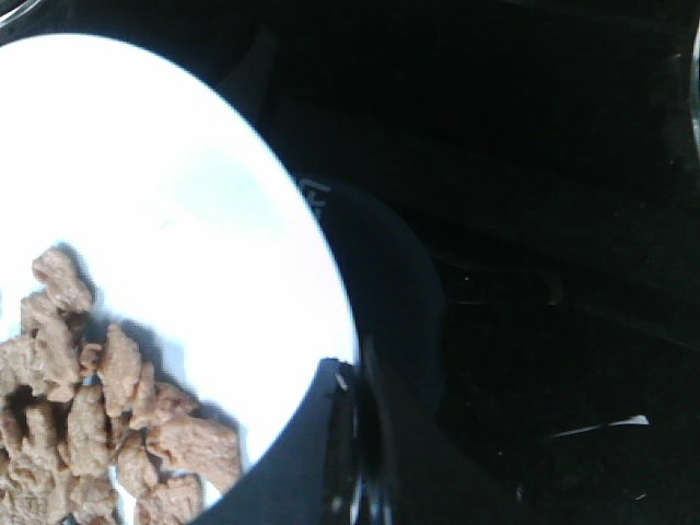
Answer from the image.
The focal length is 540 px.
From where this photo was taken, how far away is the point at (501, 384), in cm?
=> 19
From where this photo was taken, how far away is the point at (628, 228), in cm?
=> 18
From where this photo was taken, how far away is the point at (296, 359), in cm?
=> 15
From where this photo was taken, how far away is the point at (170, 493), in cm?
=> 17
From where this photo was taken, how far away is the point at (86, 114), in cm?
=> 15
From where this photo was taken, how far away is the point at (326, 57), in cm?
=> 21
